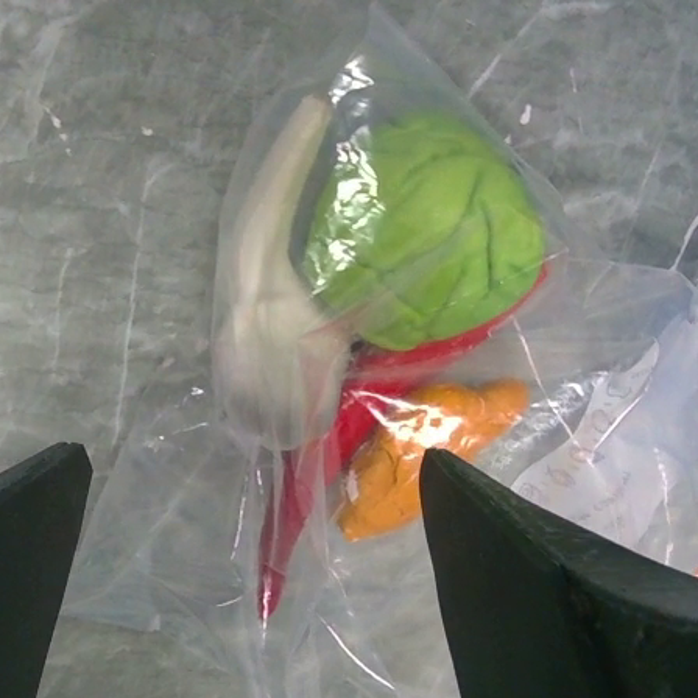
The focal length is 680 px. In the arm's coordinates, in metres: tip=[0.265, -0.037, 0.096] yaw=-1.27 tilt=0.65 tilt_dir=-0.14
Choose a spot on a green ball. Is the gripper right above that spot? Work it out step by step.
Green ball: pixel (424, 237)
Where the gripper would land: (180, 349)
Gap right in the picture ~ 0.054 m
Gap up in the picture ~ 0.044 m
Picture right, in the arm's axes = (cos(yaw), sin(yaw)) = (cos(-1.27), sin(-1.27)) = (0.296, -0.955)
Picture up, in the arm's axes = (-sin(yaw), cos(yaw)) = (0.955, 0.296)
Move = gap right * picture right + gap up * picture up = 0.054 * (0.296, -0.955) + 0.044 * (0.955, 0.296) = (0.058, -0.039) m
Goal = tip + move = (0.265, -0.037) + (0.058, -0.039) = (0.323, -0.076) m
Distance to move = sqrt(0.058**2 + (-0.039)**2) = 0.070 m
Lined up (within 0.02 m)? 0.070 >= 0.02, so no
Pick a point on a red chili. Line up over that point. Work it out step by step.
Red chili: pixel (393, 373)
Where the gripper would land: (180, 349)
Gap right in the picture ~ 0.068 m
Gap up in the picture ~ -0.006 m
Picture right, in the arm's axes = (cos(yaw), sin(yaw)) = (cos(-1.27), sin(-1.27)) = (0.296, -0.955)
Picture up, in the arm's axes = (-sin(yaw), cos(yaw)) = (0.955, 0.296)
Move = gap right * picture right + gap up * picture up = 0.068 * (0.296, -0.955) + (-0.006) * (0.955, 0.296) = (0.014, -0.067) m
Goal = tip + move = (0.265, -0.037) + (0.014, -0.067) = (0.279, -0.104) m
Distance to move = sqrt(0.014**2 + (-0.067)**2) = 0.068 m
Lined up to begin with (within 0.02 m)? 0.068 >= 0.02, so no
